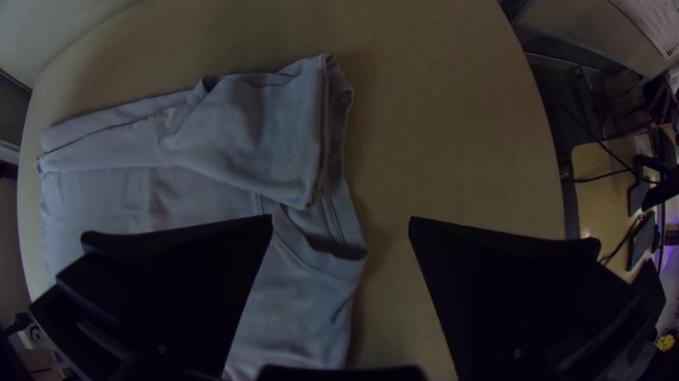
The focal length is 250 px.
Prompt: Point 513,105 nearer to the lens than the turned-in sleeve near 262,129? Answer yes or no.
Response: no

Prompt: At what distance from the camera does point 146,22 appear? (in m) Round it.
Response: 0.26 m

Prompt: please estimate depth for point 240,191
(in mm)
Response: 241 mm

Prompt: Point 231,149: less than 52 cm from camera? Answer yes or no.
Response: yes

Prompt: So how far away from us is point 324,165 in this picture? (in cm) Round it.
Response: 23 cm

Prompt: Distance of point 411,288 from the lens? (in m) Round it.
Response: 0.24 m

